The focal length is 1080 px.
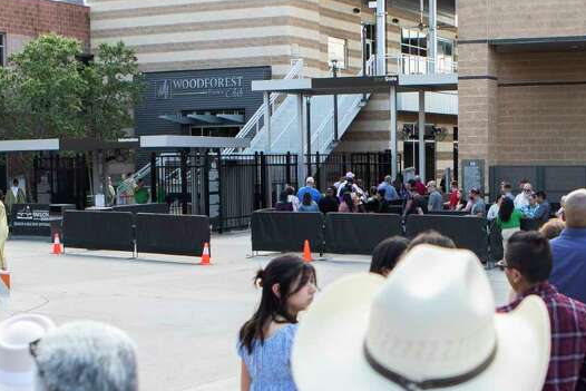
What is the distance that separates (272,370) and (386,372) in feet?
8.74

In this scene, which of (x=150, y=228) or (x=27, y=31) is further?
(x=27, y=31)

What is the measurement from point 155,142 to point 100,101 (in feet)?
32.8

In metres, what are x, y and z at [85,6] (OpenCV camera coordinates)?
(-9.08, -8.26, 48.19)

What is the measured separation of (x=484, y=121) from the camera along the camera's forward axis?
93.3 ft

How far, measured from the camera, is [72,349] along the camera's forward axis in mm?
2408

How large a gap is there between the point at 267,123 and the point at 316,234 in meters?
15.3

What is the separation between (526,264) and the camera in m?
4.82

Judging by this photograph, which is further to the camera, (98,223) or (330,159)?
(330,159)

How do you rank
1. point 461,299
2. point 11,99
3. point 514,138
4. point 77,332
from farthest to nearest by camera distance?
point 11,99 > point 514,138 > point 77,332 > point 461,299

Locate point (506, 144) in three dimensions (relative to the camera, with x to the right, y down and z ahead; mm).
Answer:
(6066, -1451, 30668)

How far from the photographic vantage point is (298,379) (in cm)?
194

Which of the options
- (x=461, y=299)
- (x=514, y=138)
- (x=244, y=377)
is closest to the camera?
(x=461, y=299)

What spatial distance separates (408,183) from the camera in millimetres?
30189

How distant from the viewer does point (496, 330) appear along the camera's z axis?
76.1 inches

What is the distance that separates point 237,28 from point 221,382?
34.3m

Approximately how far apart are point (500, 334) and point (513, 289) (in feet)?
10.7

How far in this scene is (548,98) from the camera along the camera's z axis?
1187 inches

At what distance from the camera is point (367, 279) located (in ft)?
7.04

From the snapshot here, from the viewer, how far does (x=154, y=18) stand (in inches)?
1776

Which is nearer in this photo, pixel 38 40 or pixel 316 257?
pixel 316 257

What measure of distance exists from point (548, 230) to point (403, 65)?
37.9 m

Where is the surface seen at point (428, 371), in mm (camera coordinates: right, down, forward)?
(226, 293, 1782)
